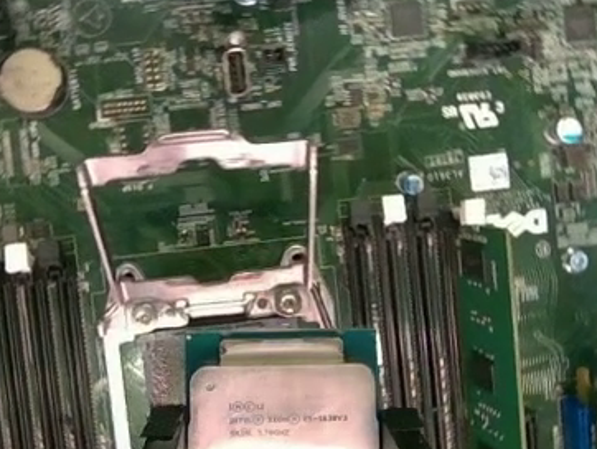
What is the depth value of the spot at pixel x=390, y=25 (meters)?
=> 0.214
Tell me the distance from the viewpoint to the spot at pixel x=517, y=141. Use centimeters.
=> 22.2
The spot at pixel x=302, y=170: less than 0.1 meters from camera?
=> No.
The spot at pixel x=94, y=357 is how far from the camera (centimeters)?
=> 21.2
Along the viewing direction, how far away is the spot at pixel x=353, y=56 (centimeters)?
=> 21.4
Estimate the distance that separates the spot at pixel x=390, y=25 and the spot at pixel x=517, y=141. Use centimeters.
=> 5.7
